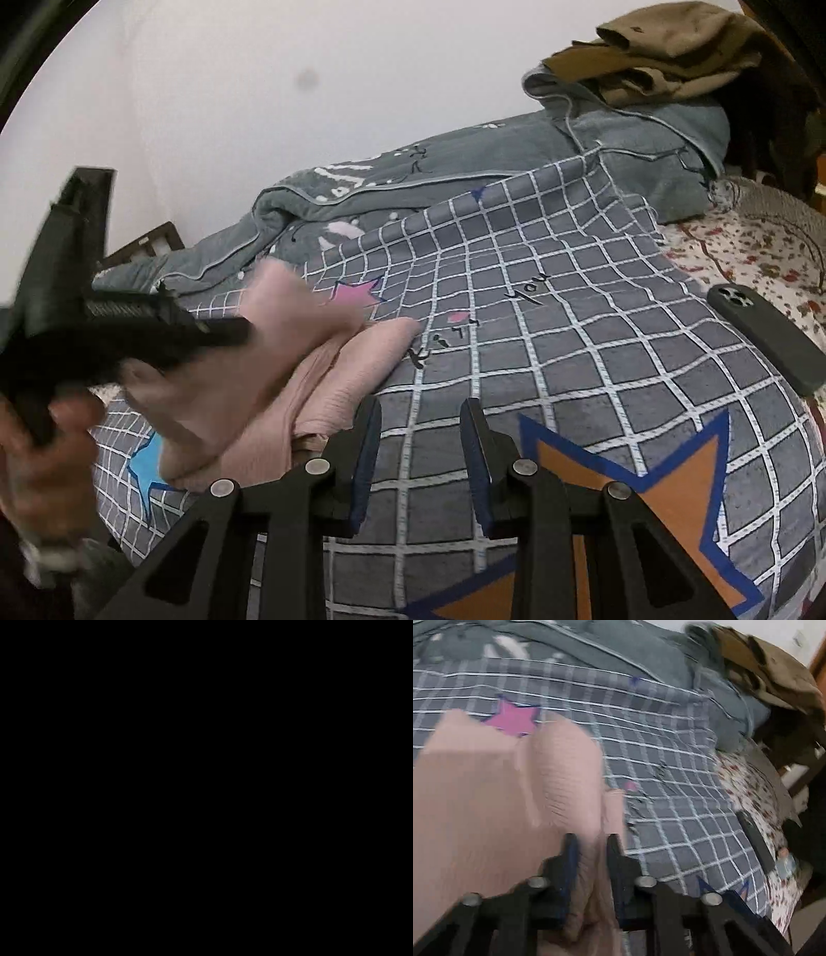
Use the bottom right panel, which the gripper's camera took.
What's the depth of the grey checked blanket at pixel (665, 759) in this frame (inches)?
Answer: It's about 16.0 inches away.
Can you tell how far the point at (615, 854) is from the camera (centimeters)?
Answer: It's about 10.2 centimeters away.
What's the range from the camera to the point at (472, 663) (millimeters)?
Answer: 292 millimeters from the camera.
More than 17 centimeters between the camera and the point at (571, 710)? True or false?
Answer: true
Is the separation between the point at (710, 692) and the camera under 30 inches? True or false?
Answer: true
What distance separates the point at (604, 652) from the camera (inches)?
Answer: Around 15.3 inches.
